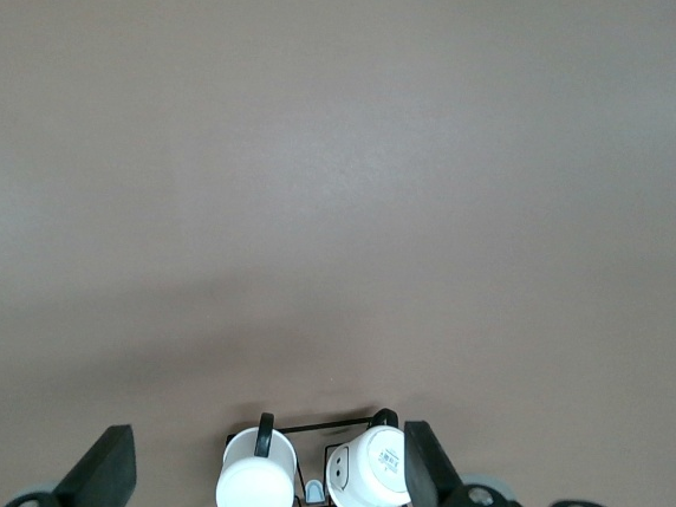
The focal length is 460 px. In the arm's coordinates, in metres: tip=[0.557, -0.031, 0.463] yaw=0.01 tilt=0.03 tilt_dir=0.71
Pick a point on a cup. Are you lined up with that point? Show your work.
Cup: at (257, 478)
Where the gripper would land: (282, 275)
Gap right in the picture ~ -0.030 m
Gap up in the picture ~ -0.212 m
Picture right, in the arm's axes = (cos(yaw), sin(yaw)) = (cos(0.01), sin(0.01)) = (1.000, 0.010)
Picture up, in the arm's axes = (-sin(yaw), cos(yaw)) = (-0.010, 1.000)
Move = gap right * picture right + gap up * picture up = -0.030 * (1.000, 0.010) + (-0.212) * (-0.010, 1.000) = (-0.028, -0.212) m
Goal = tip + move = (0.557, -0.031) + (-0.028, -0.212) = (0.529, -0.243) m
Length of the move = sqrt((-0.028)**2 + (-0.212)**2) = 0.214 m
Lined up (within 0.02 m)? 0.214 >= 0.02, so no
